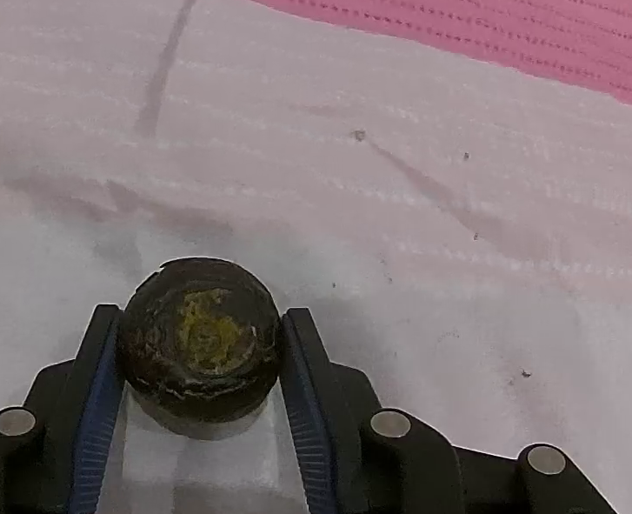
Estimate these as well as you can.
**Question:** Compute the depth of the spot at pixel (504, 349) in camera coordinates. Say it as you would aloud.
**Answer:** One hundred fifty-seven millimetres

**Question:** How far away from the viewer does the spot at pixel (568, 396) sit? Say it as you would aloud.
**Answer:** One hundred fifty-four millimetres

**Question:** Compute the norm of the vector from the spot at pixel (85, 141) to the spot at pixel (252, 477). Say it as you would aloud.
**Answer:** One hundred fourteen millimetres

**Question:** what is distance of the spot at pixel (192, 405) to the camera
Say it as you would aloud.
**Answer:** One hundred millimetres

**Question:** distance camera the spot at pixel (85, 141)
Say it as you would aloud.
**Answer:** One hundred fifty-seven millimetres

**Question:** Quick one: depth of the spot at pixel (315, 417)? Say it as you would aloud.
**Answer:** Eighty-eight millimetres

